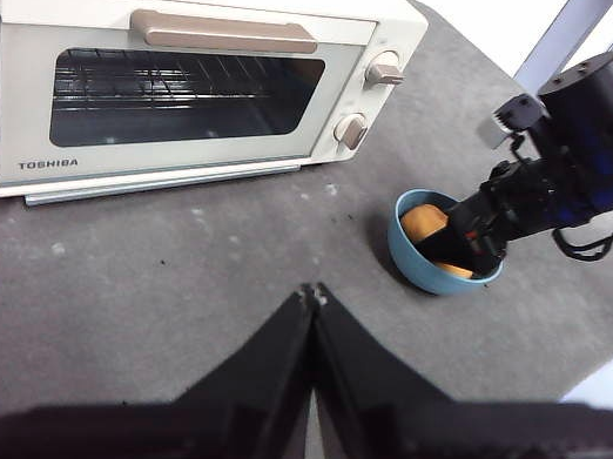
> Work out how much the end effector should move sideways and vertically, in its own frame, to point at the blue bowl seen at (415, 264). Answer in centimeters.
right 9.7 and down 17.0
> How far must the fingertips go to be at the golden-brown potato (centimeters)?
42.6
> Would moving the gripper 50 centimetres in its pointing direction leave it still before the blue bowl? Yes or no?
no
